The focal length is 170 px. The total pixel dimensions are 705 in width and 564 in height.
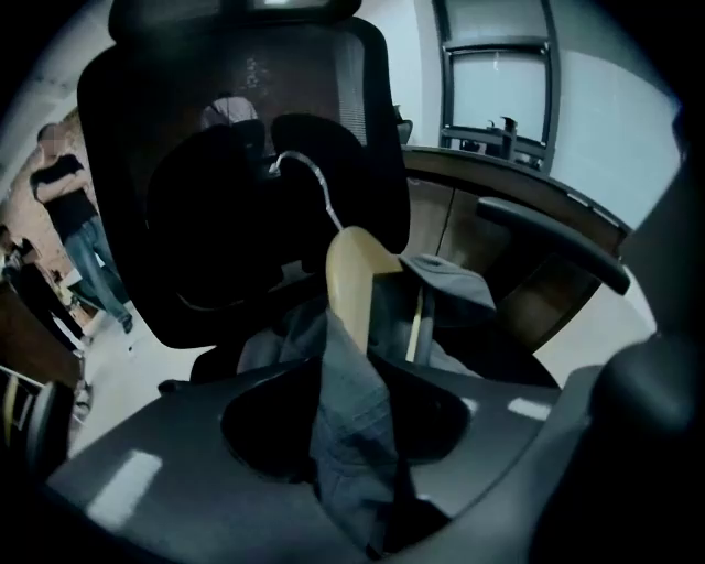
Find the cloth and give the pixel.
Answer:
[354,408]

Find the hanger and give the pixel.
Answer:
[358, 278]

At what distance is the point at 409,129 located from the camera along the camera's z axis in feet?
3.45
